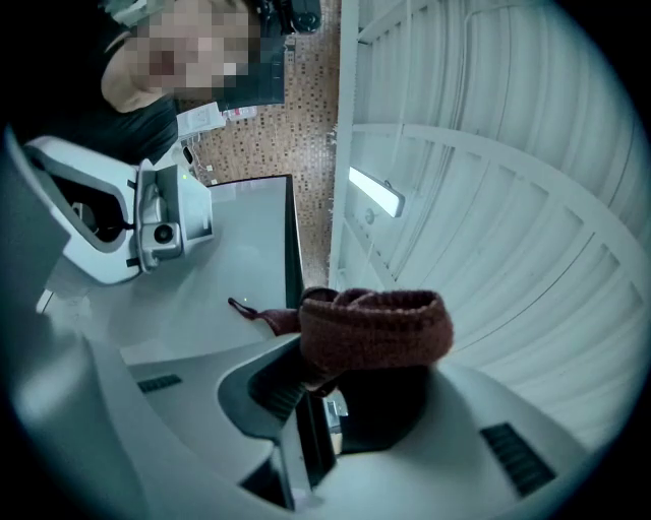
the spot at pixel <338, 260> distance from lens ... 3.9 m.
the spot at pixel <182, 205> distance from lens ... 0.1 m.
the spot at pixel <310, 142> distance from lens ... 2.0 m.
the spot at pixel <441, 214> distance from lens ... 1.1 m.
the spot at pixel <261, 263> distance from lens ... 0.2 m.
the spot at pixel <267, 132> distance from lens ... 1.8 m.
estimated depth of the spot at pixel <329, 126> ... 1.9 m.
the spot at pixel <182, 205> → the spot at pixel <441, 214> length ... 1.5 m.
